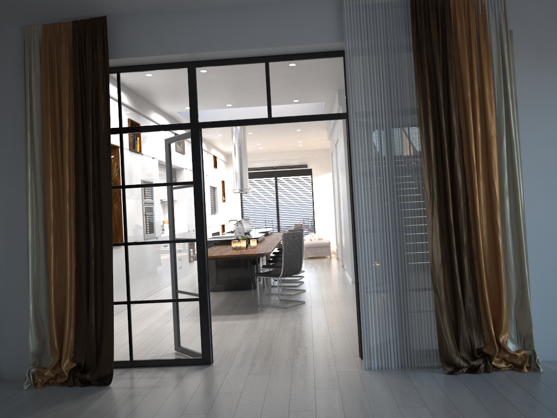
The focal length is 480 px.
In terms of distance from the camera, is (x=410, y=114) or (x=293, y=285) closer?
(x=410, y=114)

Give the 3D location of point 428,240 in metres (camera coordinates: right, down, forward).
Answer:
(1.17, 0.34, 3.75)

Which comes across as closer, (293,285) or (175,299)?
(175,299)

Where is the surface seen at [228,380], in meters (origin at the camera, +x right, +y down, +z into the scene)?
(-0.40, 1.46, 3.84)

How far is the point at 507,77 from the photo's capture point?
3867 millimetres

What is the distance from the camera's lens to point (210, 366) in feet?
13.8

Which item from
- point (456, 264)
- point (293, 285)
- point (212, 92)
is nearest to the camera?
point (456, 264)

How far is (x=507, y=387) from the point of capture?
11.1 ft

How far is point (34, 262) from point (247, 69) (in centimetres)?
246

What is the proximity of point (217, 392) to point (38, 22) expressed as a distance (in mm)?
3449

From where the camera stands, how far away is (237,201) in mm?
16907

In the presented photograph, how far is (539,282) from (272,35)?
299 cm

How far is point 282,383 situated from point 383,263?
123 cm

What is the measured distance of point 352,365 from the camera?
4.03 metres

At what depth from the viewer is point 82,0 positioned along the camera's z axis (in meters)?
3.83

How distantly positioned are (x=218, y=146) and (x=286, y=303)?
853 centimetres

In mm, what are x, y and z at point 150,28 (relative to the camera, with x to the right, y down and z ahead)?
(-1095, -1439, 4138)

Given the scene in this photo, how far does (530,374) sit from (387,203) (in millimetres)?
1655

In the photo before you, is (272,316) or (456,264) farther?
(272,316)

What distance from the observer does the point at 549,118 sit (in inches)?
155

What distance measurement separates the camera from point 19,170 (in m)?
4.18

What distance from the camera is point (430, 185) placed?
12.5 feet

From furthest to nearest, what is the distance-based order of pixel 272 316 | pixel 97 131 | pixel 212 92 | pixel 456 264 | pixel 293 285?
pixel 293 285, pixel 272 316, pixel 212 92, pixel 97 131, pixel 456 264
